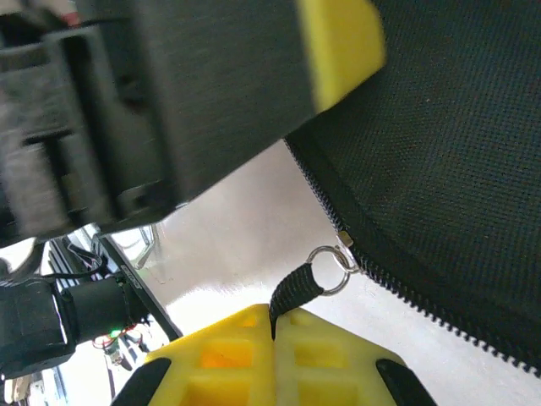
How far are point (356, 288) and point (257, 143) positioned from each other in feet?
0.495

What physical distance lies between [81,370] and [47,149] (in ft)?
1.942

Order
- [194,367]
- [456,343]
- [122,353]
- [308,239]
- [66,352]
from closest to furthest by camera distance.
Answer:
[194,367]
[456,343]
[308,239]
[66,352]
[122,353]

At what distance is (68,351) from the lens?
1.020ft

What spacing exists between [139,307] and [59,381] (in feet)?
1.349

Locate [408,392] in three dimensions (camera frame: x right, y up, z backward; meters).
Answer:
(0.023, -0.031, -0.054)

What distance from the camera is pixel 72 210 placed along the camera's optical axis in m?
0.077

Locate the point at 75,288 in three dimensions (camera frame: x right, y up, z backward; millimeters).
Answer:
(-207, -91, -353)

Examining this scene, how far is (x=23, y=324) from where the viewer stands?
0.289 m

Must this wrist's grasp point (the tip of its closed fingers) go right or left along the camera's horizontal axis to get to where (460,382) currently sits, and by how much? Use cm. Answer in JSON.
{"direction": "right", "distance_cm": 9.3}

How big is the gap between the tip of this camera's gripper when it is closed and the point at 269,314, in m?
0.011

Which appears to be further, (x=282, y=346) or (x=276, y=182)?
(x=276, y=182)

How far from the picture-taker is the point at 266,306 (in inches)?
3.51

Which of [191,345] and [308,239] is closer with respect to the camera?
[191,345]

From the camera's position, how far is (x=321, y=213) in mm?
208

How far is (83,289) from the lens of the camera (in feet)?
1.154

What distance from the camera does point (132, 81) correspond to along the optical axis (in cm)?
6.8

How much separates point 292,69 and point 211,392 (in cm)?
6.5

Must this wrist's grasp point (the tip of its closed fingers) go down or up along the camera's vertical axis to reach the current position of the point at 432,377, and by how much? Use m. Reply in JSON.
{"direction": "down", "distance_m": 0.057}

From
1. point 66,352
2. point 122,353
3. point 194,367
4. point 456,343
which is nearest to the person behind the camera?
point 194,367

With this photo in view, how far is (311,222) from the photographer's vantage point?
0.214 m

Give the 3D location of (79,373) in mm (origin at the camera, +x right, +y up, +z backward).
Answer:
(-307, -277, -534)

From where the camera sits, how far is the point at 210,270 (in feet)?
0.945

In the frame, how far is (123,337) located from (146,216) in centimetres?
40.0

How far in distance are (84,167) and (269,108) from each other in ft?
0.139

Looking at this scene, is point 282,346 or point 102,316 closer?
point 282,346

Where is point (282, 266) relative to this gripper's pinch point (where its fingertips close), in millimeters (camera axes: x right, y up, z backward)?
(8, -11, -139)
